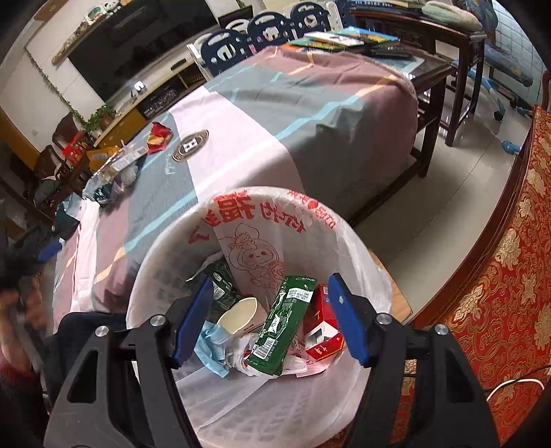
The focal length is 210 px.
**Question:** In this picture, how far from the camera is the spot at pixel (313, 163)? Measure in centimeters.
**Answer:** 27.7 centimeters.

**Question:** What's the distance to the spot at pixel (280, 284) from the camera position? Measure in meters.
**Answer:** 0.328 meters.

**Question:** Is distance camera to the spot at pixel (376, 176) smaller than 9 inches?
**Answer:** No.

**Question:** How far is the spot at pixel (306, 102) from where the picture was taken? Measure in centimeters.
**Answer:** 28.9 centimeters.

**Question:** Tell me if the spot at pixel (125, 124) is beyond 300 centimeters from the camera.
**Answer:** No.

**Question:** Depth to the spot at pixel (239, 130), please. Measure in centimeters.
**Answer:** 31.7 centimeters.

